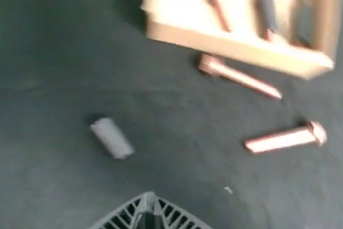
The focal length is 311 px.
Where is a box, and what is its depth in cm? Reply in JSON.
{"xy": [242, 54], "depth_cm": 28.5}
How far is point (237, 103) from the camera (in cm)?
29.0
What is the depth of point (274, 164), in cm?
29.2
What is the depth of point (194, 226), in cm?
10.6
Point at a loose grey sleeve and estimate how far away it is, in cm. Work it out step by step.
Pixel: (111, 137)
Endpoints: (98, 119), (126, 157)
Apparent size = sqrt((126 - 98)^2 + (157 - 119)^2) = 47 px
Physical size ≈ 4.0 cm
Distance = focal length * physical size / apparent size = 311 * 4.0 / 47 = 26.5 cm
